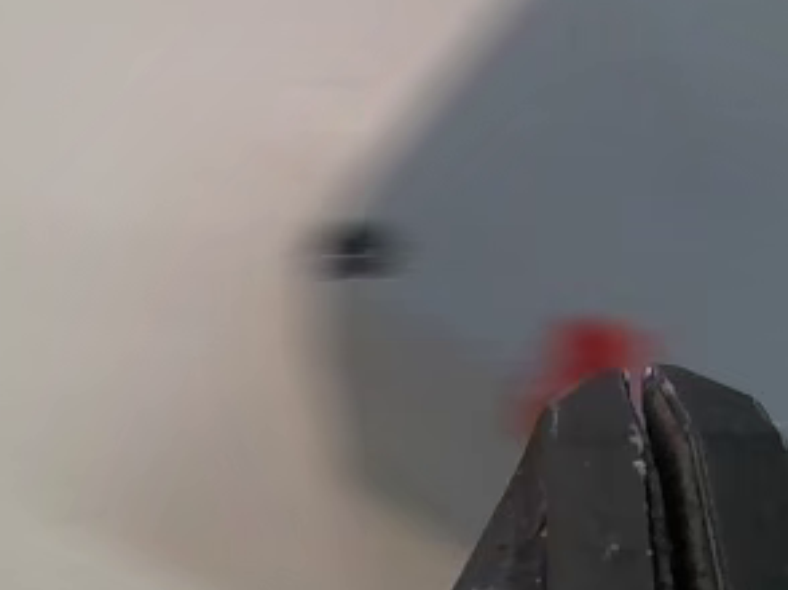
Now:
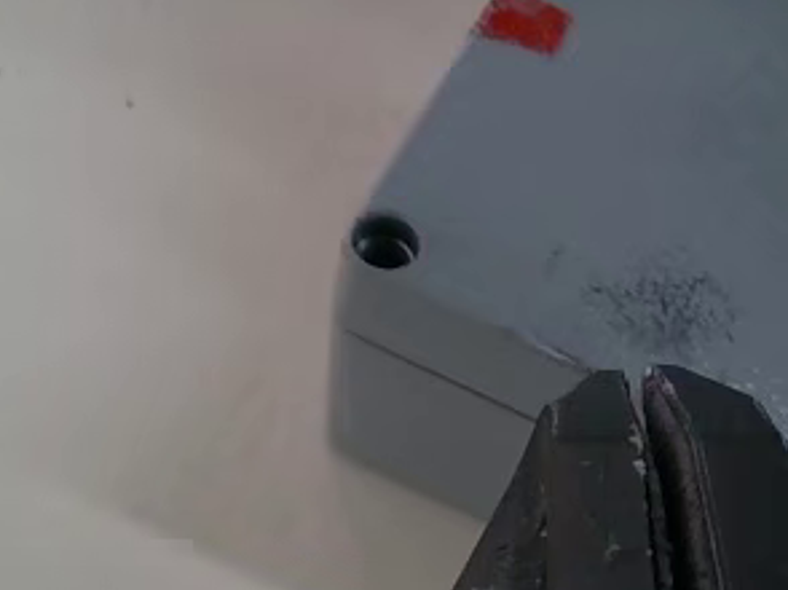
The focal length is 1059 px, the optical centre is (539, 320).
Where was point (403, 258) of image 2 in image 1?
moved
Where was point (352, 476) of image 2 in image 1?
out of view
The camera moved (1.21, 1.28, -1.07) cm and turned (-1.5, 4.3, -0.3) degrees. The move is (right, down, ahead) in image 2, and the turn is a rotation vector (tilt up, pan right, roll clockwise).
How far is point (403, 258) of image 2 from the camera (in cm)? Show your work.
In image 1: it moved, so can't triangulate
Depth ≈ 12.1 cm
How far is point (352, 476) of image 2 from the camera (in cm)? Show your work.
In image 1: out of view, so can't triangulate
Depth ≈ 16.0 cm
